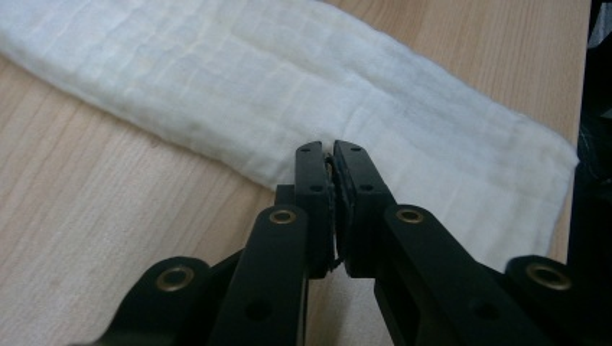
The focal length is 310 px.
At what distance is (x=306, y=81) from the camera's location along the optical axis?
0.371 feet

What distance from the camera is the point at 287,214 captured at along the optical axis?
0.075 meters

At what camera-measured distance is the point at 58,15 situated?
0.121 metres

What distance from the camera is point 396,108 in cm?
11.5

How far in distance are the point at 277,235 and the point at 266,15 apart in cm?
10.5

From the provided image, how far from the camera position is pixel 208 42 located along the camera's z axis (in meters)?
0.126

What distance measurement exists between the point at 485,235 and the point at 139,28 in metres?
0.152

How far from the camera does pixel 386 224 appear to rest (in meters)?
0.072

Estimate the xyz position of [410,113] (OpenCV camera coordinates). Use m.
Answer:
(0.039, -0.022, 0.116)

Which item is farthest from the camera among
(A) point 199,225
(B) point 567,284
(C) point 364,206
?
(A) point 199,225

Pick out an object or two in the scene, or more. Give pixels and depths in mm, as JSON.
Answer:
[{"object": "cloth", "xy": [325, 87], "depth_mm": 113}]

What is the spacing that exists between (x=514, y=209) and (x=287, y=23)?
0.387 ft

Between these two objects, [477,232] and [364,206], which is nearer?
[364,206]

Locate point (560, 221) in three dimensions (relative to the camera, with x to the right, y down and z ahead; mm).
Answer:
(102, 19, 123)

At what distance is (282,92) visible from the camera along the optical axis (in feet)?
0.357

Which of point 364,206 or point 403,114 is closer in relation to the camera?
point 364,206

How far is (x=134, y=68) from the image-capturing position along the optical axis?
117mm
